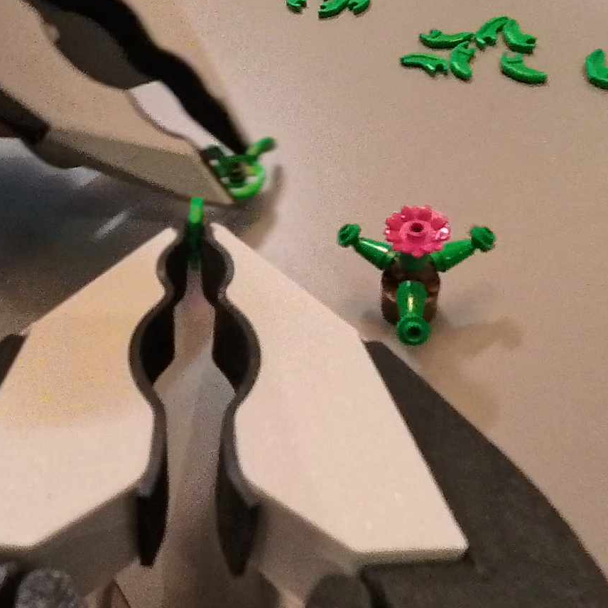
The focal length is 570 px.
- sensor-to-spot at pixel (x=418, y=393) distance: 89 millimeters
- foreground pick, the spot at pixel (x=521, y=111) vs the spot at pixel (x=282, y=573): the spot at pixel (x=282, y=573)
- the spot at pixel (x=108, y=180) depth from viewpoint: 219 millimeters
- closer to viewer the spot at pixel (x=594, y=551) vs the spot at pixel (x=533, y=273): the spot at pixel (x=594, y=551)
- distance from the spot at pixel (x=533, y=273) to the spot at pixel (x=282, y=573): 133 millimeters
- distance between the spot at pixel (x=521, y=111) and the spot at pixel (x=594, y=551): 142 millimeters
